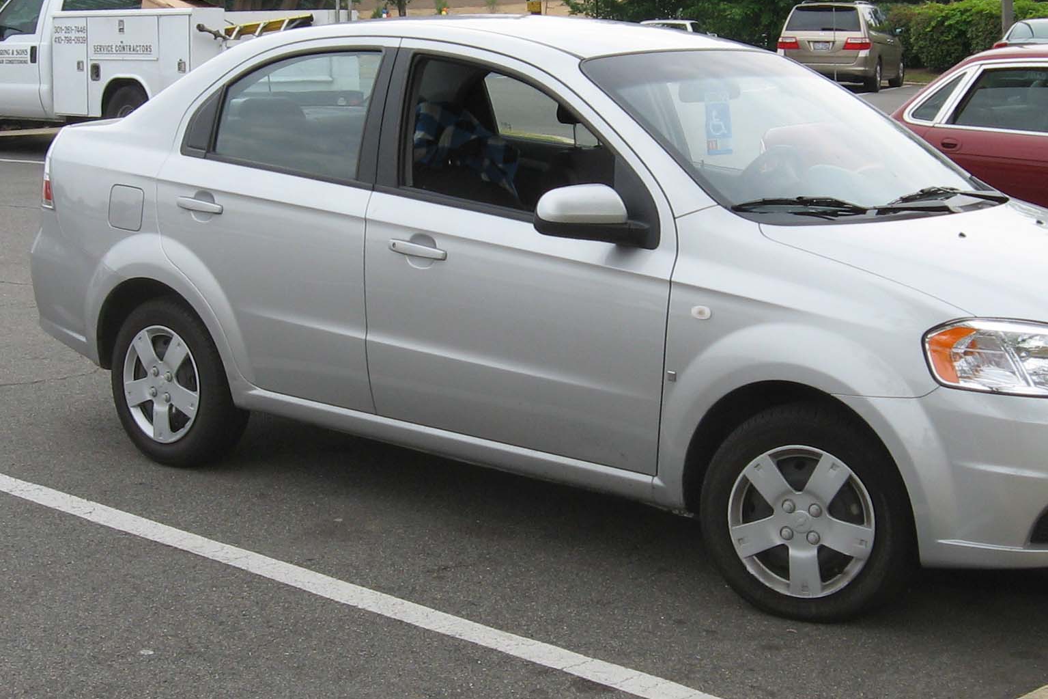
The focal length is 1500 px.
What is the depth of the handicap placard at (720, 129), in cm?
493.0
